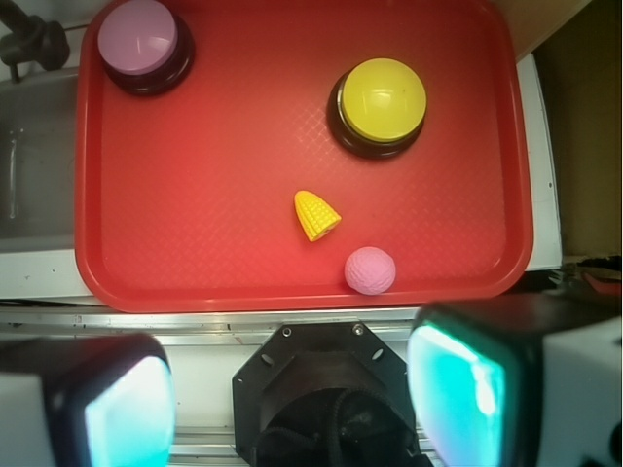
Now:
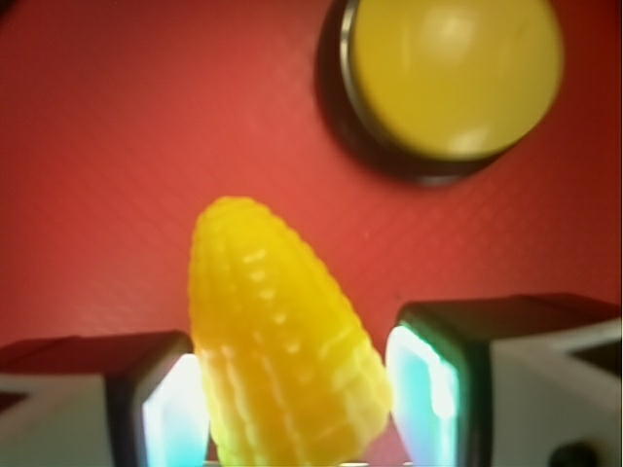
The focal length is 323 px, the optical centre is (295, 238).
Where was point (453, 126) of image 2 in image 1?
[386, 133]
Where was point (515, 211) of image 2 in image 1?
[428, 176]
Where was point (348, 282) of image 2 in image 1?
[350, 214]
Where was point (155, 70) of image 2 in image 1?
[256, 118]
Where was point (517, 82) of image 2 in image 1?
[410, 114]
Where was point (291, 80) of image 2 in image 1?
[318, 122]
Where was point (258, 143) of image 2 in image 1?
[303, 149]
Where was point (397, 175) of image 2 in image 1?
[368, 161]
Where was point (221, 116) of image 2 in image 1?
[286, 138]
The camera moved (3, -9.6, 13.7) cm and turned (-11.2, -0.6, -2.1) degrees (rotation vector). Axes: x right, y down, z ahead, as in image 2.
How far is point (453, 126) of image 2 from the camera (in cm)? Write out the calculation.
Match in image 1: (386, 133)
Lens distortion: small
Without the rotation = (386, 133) rotated by (11.2, 0.6, 2.1) degrees = (403, 61)
Shift in y = 61 - 126 = -65 px
Pixels from centre = 61 - 238 = -177 px
Depth = (focal length * move down - pixels from centre * move ahead) / shift = (323 * (-9.6) - (-177) * 13.7) / (-65) = (-3100.8 - (-2424.9)) / (-65) = -675.9 / (-65) = 10.4 cm
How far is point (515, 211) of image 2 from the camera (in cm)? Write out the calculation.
Match in image 1: (428, 176)
Lens distortion: too large to triangulate
Estimated depth: about 13.8 cm
